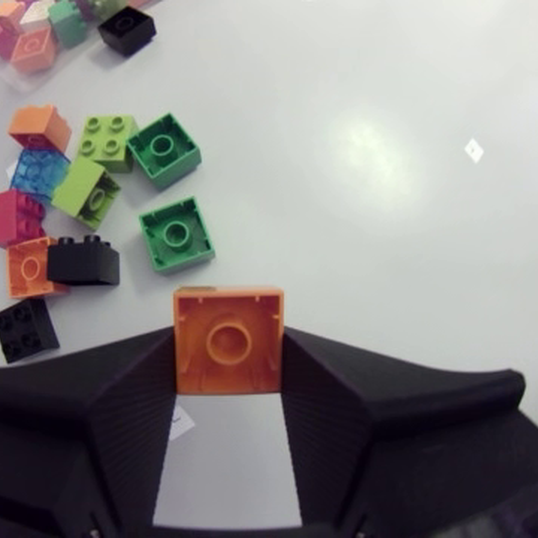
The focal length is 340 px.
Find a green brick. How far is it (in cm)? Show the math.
Position in the image: (174, 229)
Opposite edges: (149, 246), (204, 227)
Span in pixels = √((204 - 149)² + (246 - 227)²) = 58 px
Physical span ≈ 3.2 cm
Depth = focal length × physical span / span in pixels = 340 × 3.2 / 58 = 18.8 cm
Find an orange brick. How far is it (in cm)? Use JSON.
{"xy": [227, 323], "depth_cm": 9.5}
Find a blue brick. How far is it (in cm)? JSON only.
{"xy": [44, 163], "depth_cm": 18.4}
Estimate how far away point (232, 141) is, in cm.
20.6
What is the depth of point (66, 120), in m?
0.212
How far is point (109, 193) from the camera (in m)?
0.194
